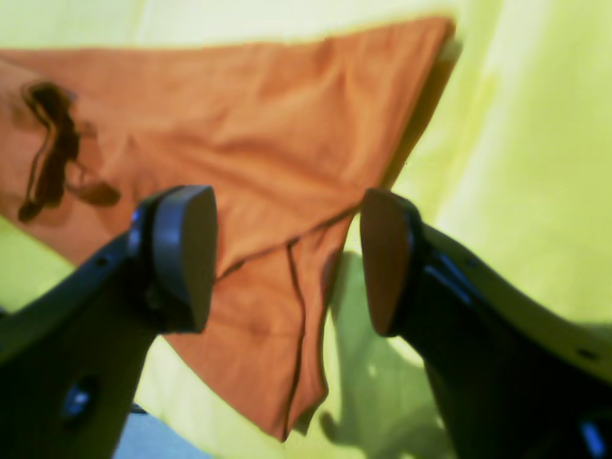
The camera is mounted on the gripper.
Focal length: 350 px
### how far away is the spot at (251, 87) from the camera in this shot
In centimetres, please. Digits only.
22.7

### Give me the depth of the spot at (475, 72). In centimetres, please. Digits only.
18.6

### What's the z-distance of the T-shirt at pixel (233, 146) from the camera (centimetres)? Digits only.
22.4

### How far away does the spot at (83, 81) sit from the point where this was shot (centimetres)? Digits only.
27.8

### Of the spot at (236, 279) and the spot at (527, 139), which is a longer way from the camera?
spot at (236, 279)

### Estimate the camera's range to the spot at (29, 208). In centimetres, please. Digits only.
27.5

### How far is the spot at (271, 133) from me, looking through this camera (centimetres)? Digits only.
21.8

